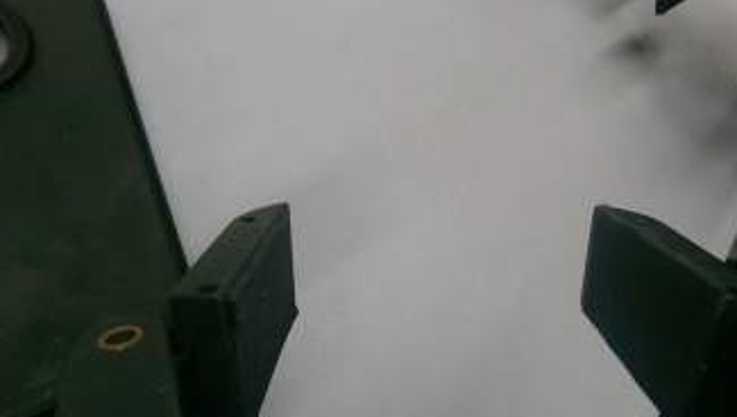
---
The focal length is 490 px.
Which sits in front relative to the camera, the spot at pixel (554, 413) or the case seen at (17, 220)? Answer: Between the spot at pixel (554, 413) and the case seen at (17, 220), the one closer to the camera is the case seen at (17, 220).
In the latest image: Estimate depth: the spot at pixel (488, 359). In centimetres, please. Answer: Measured from the camera, the spot at pixel (488, 359) is 17.4 cm away.
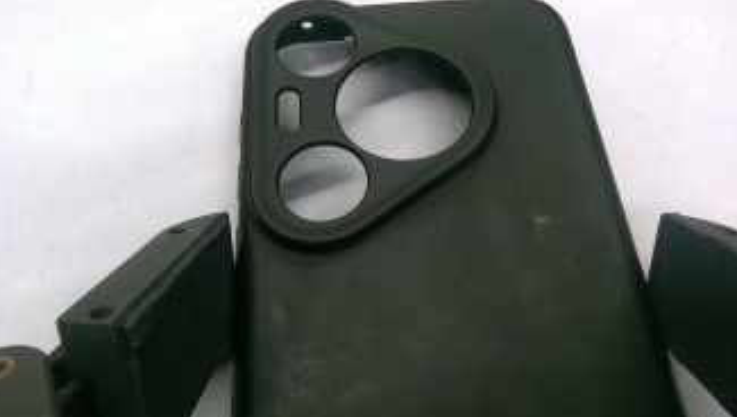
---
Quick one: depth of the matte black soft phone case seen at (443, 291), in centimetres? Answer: The z-distance from the camera to the matte black soft phone case seen at (443, 291) is 8.7 cm.
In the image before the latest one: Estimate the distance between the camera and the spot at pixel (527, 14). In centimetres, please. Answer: The spot at pixel (527, 14) has a depth from the camera of 27.8 cm.
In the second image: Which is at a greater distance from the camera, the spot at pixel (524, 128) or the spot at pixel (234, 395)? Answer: Between the spot at pixel (524, 128) and the spot at pixel (234, 395), the greater distance from the camera belongs to the spot at pixel (524, 128).
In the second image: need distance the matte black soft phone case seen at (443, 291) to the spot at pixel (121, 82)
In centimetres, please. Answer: The estimated distance from the spot at pixel (121, 82) to the matte black soft phone case seen at (443, 291) is 9.9 cm.
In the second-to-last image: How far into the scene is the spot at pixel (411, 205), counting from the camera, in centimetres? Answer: Relative to the camera, the spot at pixel (411, 205) sits at a depth of 18.9 cm.
